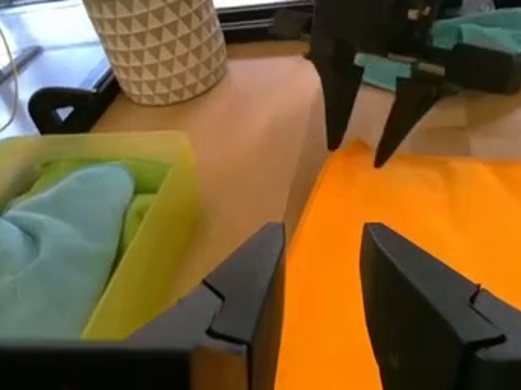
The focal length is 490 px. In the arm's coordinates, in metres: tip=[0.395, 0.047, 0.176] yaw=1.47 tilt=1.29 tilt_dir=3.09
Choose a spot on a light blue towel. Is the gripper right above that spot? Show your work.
Light blue towel: at (2, 264)
Where the gripper would land: below the picture
Offset right in the picture: about -0.203 m
Offset up in the picture: about 0.127 m
Picture right, in the arm's axes = (cos(yaw), sin(yaw)) = (cos(1.47), sin(1.47)) = (0.101, 0.995)
Picture up, in the arm's axes = (-sin(yaw), cos(yaw)) = (-0.995, 0.101)
Move = offset right * picture right + offset up * picture up = -0.203 * (0.101, 0.995) + 0.127 * (-0.995, 0.101) = (-0.147, -0.189) m
New position = tip + move = (0.395, 0.047) + (-0.147, -0.189) = (0.248, -0.142) m
Distance to move = sqrt((-0.147)^2 + (-0.189)^2) = 0.239 m
Lined up (within 0.02 m)? 0.239 >= 0.02, so no
